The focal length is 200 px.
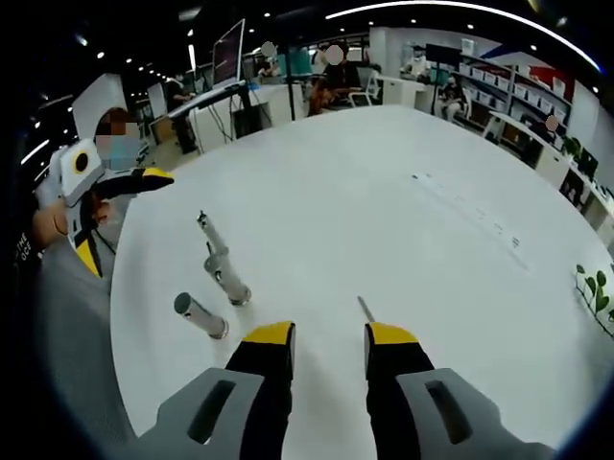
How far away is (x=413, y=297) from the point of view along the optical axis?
188mm

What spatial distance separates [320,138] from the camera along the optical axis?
482 mm

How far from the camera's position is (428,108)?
2.84m

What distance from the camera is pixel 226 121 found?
1.67 m

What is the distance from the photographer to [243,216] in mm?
291

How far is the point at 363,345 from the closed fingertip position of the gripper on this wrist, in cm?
6.3

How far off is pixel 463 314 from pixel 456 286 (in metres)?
0.04

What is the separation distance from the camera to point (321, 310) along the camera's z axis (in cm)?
18.9

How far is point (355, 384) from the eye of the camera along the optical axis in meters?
0.14

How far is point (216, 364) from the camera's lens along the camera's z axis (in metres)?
0.15

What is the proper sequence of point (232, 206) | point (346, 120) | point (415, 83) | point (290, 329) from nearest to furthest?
point (290, 329) → point (232, 206) → point (346, 120) → point (415, 83)

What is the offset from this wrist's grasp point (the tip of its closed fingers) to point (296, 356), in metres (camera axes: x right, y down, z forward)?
(-0.025, 0.048, 0.032)

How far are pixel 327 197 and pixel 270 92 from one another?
1.97 metres

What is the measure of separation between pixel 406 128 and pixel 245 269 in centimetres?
60.6

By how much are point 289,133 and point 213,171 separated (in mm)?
242

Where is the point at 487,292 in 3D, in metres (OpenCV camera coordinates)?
(0.202, 0.071, 0.175)

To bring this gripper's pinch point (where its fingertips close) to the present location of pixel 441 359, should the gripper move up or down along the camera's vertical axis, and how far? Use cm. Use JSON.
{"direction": "down", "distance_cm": 5.7}

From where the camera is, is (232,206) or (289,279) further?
(232,206)

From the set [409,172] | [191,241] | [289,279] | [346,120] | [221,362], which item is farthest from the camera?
[346,120]

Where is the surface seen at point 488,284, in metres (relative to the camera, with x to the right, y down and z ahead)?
(0.210, 0.062, 0.182)

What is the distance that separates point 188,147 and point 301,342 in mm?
3735

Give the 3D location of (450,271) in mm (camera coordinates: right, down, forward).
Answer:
(155, 45, 203)

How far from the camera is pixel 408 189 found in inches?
12.37

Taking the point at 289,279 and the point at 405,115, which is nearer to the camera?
the point at 289,279

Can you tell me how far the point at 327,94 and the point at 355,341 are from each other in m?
2.42

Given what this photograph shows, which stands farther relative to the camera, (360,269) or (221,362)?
(360,269)

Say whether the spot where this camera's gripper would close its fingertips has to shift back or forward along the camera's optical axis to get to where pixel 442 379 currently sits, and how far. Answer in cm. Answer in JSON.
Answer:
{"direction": "back", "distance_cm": 8.3}
